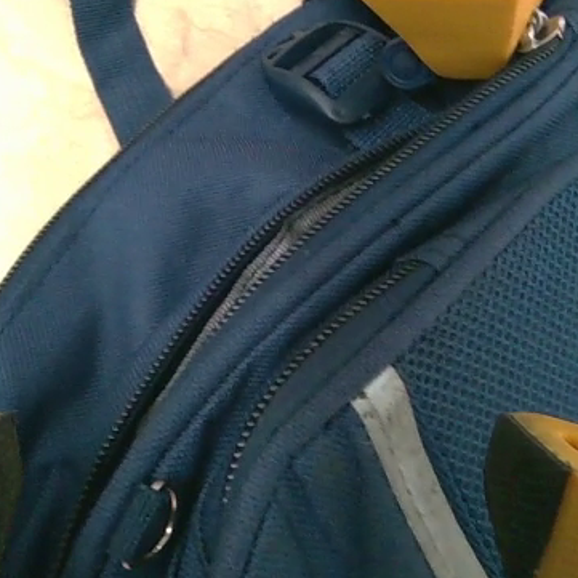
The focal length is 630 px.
For the navy fabric seen at (132, 90) and the backpack seen at (256, 351), the object closer to the fingertips of the gripper is the backpack.
Horizontally, the gripper falls on this side of the zip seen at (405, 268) in the photo: left
the navy fabric seen at (132, 90) is the destination; in depth from the camera, the zip goes farther
For the navy fabric seen at (132, 90) versus the zip in the camera frame, the vertical direction is up.
